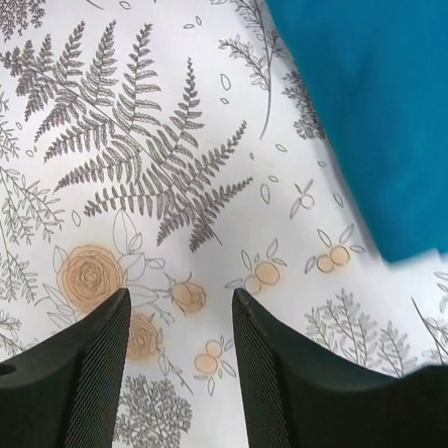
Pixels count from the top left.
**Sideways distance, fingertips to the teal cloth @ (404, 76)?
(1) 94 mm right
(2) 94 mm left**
(1) 94 mm right

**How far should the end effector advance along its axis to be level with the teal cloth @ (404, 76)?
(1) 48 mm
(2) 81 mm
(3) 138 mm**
(2) 81 mm

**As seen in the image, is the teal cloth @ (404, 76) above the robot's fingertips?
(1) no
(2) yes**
(2) yes

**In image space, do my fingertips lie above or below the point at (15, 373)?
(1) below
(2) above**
(2) above

